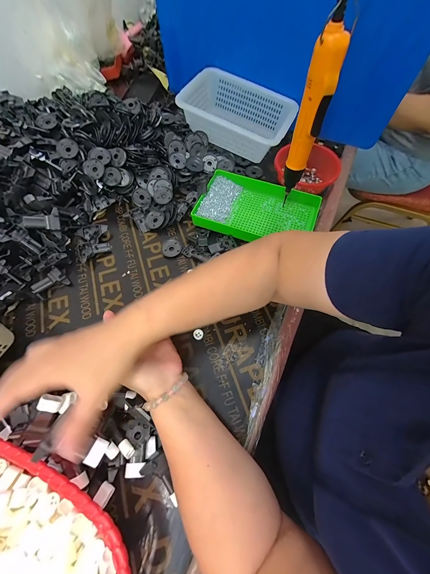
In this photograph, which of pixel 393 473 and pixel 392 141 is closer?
pixel 393 473

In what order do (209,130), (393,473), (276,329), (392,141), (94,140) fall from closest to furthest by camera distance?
(393,473) < (276,329) < (94,140) < (209,130) < (392,141)

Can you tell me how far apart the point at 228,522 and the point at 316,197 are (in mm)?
547

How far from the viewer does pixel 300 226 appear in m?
0.500

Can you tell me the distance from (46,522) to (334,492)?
31.1cm

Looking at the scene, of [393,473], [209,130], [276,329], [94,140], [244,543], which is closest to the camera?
[393,473]

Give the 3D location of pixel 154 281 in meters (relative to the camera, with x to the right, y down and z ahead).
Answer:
(-0.119, -0.010, 0.462)

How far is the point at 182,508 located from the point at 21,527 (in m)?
0.180

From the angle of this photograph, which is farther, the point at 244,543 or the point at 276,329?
the point at 276,329

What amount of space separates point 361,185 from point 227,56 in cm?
64.7

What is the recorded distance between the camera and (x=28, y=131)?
0.490 metres

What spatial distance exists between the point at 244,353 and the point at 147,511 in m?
0.277

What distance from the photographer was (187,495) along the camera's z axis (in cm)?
27.7

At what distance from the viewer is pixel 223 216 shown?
510 mm

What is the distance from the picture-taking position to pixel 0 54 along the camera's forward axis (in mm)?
635

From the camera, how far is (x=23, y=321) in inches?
16.85

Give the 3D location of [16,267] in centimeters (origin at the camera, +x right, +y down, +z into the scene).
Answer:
(-38.7, -3.7, 45.8)

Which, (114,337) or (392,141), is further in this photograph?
(392,141)

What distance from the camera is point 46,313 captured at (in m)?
0.435

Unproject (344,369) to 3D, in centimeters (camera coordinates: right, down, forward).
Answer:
(15.2, 9.6, 27.5)

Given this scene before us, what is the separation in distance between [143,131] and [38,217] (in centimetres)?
28.9

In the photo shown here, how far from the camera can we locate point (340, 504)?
21.2 cm

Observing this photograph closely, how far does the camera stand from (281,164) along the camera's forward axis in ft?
1.683
